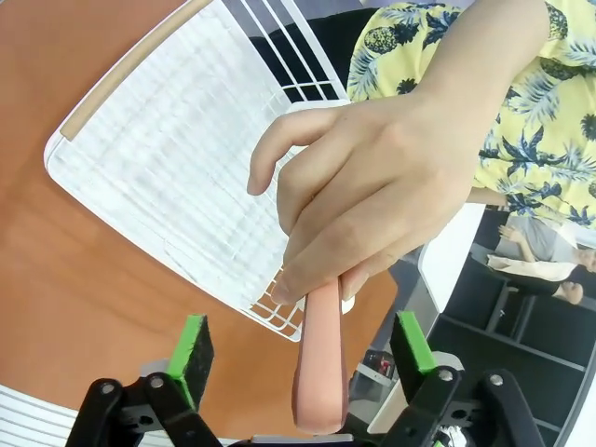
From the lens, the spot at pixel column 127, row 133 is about 36.8 cm away.
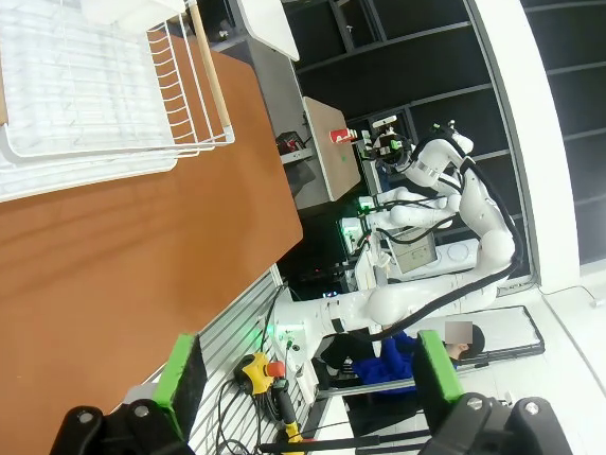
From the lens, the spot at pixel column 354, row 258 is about 214.5 cm away.
